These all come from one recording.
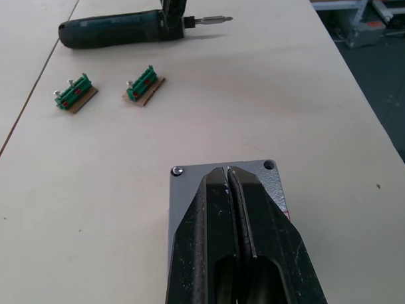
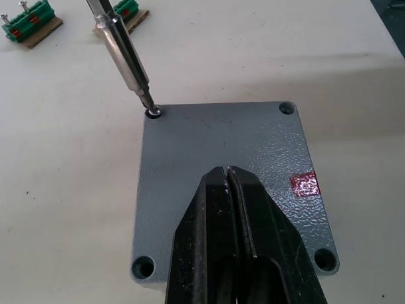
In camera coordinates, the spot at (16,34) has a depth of 221mm.
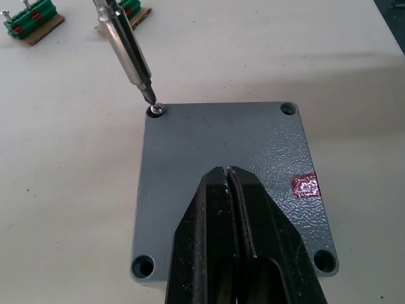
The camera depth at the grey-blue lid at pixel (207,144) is 111mm.
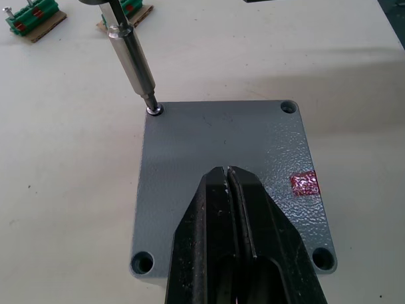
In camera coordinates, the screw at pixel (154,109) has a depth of 118mm.
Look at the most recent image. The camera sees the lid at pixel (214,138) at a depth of 113mm.
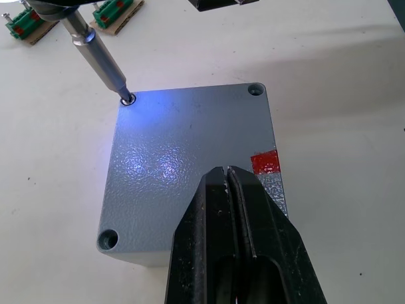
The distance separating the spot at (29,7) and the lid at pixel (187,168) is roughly 243mm.
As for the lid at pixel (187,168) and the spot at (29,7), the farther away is the spot at (29,7).
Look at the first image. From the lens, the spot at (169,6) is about 317mm away.
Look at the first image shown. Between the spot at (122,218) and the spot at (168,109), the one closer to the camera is the spot at (122,218).
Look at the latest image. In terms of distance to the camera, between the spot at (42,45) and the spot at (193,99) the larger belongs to the spot at (42,45).
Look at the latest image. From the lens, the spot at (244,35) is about 223mm away.
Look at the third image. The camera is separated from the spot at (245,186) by 79mm.
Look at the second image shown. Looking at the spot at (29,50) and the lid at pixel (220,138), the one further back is the spot at (29,50).
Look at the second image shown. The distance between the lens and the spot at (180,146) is 108mm.
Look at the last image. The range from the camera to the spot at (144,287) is 137mm.
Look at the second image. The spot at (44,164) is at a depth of 170mm.
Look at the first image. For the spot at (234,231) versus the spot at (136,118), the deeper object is the spot at (136,118).
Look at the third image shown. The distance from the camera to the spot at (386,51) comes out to 226mm.
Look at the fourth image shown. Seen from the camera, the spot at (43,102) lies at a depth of 195mm.
